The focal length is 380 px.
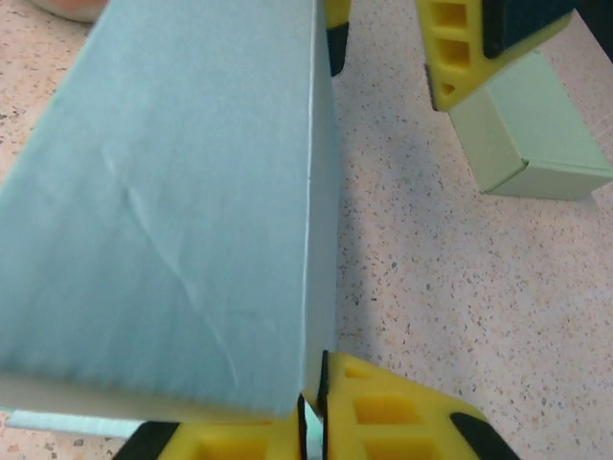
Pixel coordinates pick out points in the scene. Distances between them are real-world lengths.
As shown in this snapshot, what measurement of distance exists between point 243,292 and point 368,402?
3.1 centimetres

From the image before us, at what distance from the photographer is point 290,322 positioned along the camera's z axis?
0.210 feet

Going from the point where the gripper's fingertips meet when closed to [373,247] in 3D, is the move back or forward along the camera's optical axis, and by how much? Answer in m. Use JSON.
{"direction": "forward", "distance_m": 0.146}

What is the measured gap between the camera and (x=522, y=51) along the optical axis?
0.100 m

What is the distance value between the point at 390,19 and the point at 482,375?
34.1 centimetres

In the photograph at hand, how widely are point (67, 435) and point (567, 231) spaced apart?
36.8cm

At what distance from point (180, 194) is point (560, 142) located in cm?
33.2

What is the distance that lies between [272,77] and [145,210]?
4.9 cm

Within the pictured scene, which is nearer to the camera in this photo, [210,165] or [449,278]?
[210,165]

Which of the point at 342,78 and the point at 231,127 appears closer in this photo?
the point at 231,127

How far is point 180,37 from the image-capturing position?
0.086 m

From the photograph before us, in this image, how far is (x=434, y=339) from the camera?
0.223 metres

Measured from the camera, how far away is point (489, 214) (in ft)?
0.958

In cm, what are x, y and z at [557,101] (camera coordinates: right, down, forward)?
(22.2, -11.8, 32.9)

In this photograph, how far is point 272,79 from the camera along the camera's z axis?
0.091 m

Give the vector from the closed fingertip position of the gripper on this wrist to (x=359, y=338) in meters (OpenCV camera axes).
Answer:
(0.027, 0.023, 0.114)

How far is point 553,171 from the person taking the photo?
0.279 meters

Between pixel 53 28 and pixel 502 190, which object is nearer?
pixel 53 28

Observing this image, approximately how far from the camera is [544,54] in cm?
46.9

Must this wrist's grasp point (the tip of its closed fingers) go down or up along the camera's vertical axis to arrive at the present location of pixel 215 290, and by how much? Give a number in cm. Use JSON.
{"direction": "up", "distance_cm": 2.5}

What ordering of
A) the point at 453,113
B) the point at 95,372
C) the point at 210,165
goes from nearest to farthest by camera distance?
the point at 95,372 → the point at 210,165 → the point at 453,113

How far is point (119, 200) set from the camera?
6.1 cm

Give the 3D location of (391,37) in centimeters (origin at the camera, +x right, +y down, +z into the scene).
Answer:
(8.1, -19.1, 36.3)

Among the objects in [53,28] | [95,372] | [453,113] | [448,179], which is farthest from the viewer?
[453,113]

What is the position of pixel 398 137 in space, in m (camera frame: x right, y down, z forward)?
(0.072, -0.076, 0.297)

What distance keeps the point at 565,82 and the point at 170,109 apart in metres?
0.532

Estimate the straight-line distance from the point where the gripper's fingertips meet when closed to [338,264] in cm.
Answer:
13.4
